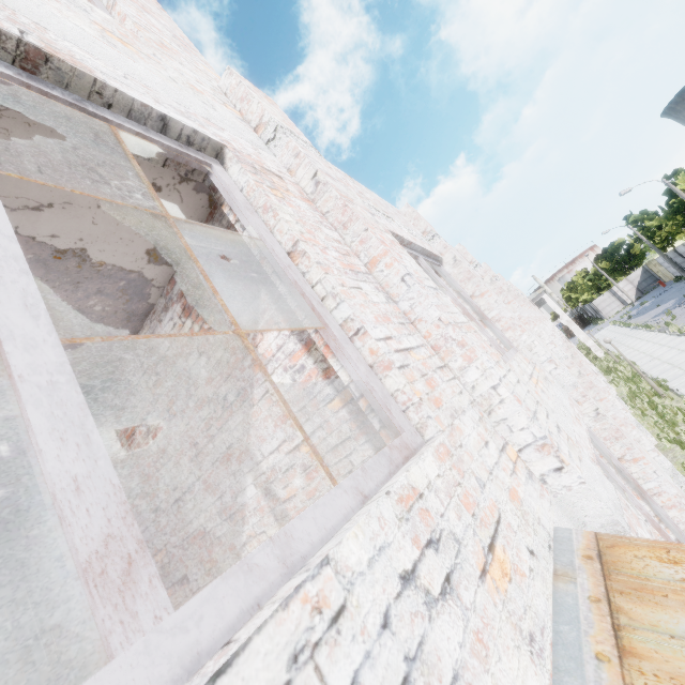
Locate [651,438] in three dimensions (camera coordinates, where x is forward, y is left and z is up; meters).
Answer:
(12.12, -10.93, -3.39)

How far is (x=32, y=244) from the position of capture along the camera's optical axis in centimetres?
233

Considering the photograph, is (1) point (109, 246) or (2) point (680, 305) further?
(2) point (680, 305)

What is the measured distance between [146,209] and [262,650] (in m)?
2.88

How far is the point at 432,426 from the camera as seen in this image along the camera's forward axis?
1.64 meters

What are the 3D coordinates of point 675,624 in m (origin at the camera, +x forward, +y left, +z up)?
(1.11, -1.08, -0.92)

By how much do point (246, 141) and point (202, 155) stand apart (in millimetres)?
606

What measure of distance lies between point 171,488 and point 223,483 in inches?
33.5

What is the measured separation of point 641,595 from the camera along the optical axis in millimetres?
1244

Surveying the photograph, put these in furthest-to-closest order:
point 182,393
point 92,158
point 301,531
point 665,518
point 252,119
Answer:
point 665,518 → point 182,393 → point 252,119 → point 92,158 → point 301,531

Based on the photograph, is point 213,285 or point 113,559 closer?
point 113,559

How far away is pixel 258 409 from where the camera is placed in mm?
2811

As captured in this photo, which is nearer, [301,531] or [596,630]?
[301,531]

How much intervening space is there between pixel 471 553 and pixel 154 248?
311 centimetres

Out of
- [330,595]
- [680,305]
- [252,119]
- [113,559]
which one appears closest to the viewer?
[113,559]

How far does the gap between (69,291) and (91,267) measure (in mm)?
300

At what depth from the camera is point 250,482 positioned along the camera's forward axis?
2.92 metres

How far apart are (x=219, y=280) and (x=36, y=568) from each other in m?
4.07

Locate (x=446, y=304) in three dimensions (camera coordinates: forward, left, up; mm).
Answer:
(2623, -799, 291)

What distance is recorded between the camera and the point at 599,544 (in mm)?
1548

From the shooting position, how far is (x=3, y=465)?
4.19m

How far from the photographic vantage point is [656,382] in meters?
16.5

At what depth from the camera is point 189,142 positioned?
2.09m
